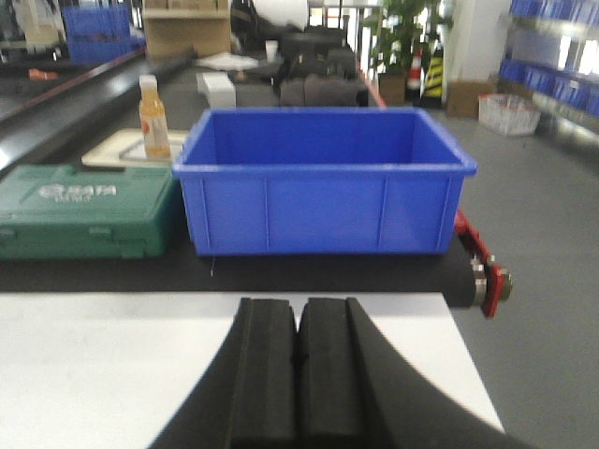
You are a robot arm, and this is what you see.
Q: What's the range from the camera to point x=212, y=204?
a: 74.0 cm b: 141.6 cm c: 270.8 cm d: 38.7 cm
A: a: 74.0 cm
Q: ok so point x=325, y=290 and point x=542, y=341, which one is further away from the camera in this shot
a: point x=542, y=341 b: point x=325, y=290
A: a: point x=542, y=341
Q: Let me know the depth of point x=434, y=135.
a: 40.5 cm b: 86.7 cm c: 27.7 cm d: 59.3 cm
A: b: 86.7 cm
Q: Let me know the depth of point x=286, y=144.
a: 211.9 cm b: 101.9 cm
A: b: 101.9 cm
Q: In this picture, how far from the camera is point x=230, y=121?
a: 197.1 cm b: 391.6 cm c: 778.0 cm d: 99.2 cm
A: d: 99.2 cm
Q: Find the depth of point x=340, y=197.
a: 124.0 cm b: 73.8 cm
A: b: 73.8 cm
